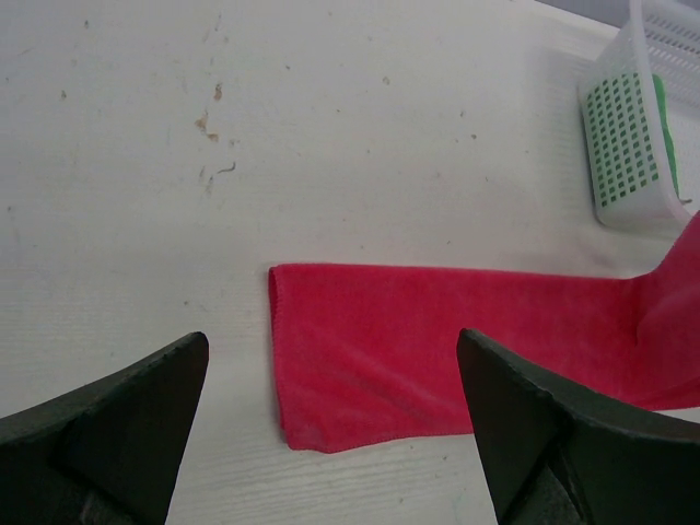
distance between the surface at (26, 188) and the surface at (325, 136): 8.7 inches.
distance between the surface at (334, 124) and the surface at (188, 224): 6.2 inches.
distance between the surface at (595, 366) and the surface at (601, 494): 16.6 inches.
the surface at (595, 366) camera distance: 16.9 inches.
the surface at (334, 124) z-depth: 15.0 inches.
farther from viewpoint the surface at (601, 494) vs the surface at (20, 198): The surface at (20, 198).
